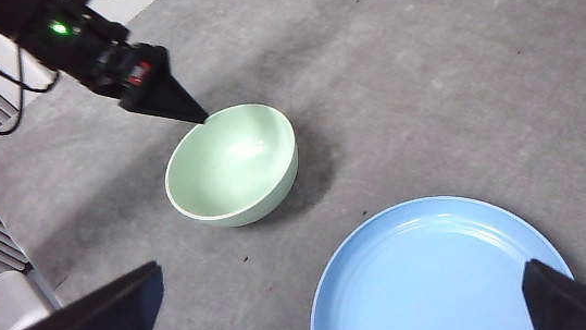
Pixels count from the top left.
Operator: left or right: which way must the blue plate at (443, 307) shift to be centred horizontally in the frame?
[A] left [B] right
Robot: [A] left
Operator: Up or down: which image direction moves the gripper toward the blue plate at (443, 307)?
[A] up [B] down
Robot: [B] down
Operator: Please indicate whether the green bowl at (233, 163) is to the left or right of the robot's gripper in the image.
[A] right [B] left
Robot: [B] left
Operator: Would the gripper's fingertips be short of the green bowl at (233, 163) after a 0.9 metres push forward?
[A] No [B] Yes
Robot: [A] No
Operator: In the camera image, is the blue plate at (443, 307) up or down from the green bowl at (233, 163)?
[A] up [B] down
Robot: [B] down
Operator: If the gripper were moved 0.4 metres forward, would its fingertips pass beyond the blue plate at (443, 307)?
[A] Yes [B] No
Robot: [A] Yes
